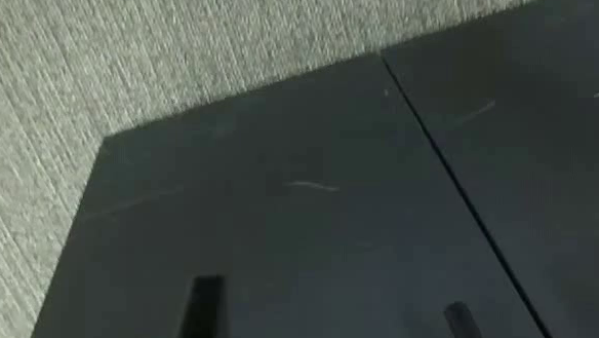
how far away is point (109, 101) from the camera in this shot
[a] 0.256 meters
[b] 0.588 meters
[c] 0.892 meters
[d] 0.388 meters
[c]
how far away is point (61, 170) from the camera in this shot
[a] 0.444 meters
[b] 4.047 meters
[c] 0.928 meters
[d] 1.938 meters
[c]
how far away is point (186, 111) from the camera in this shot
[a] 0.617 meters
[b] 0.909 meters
[b]
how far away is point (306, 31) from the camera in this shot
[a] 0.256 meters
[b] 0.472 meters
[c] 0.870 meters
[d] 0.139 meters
[c]
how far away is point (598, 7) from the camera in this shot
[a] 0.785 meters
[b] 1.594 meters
[a]
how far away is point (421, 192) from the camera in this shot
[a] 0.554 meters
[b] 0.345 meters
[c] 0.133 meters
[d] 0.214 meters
[a]
